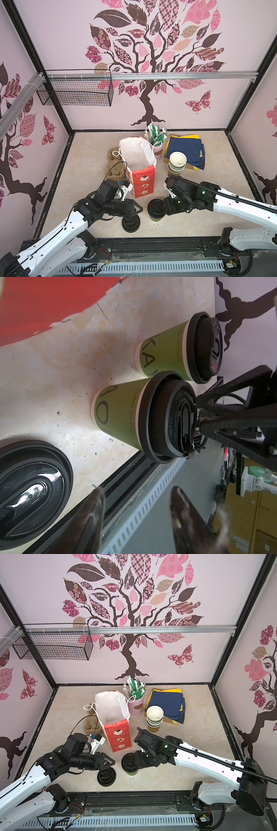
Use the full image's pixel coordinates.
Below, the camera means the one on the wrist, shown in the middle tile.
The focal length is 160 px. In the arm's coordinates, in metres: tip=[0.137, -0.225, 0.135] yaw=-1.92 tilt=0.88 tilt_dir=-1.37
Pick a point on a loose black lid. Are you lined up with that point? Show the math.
Loose black lid: at (16, 495)
Where the gripper would land if lowered vertically: (61, 454)
Offset right in the picture ≈ -0.042 m
Offset up in the picture ≈ -0.020 m
Picture right, in the arm's axes = (cos(yaw), sin(yaw)) = (cos(-1.92), sin(-1.92)) = (-0.342, -0.940)
Picture up, in the arm's axes = (-sin(yaw), cos(yaw)) = (0.940, -0.342)
Move = offset right · picture right + offset up · picture up = -0.042 · (-0.342, -0.940) + (-0.020) · (0.940, -0.342) = (-0.004, 0.046) m
New position = tip + move = (0.137, -0.225) + (-0.004, 0.046) = (0.133, -0.179) m
Length of the move = √((-0.004)² + 0.046²) = 0.046 m
Lined up (within 0.02 m)? 0.046 ≥ 0.02, so no
